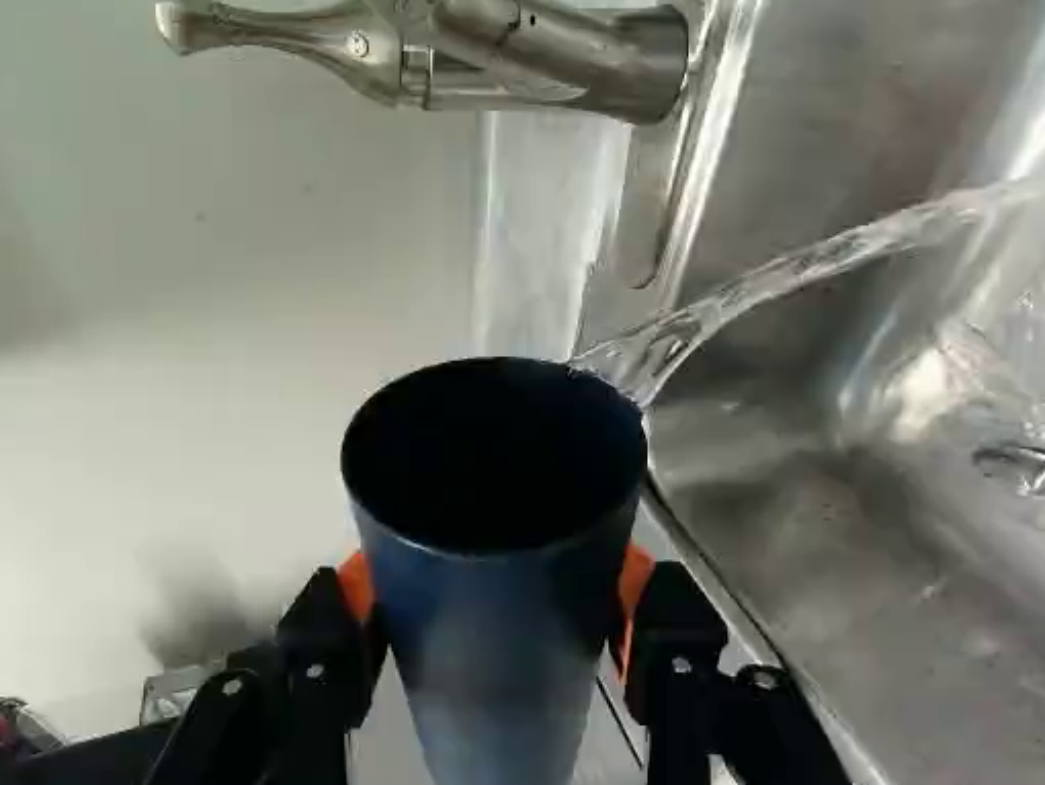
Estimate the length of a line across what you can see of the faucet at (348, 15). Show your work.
Actual size ≈ 25.4 cm
Opposite edges: (156, 3), (690, 39)
Apparent size = √((690 − 156)² + (39 − 3)²) = 535 px
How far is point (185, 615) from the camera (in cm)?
60.4
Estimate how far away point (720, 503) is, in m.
0.381
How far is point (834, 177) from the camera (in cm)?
30.5
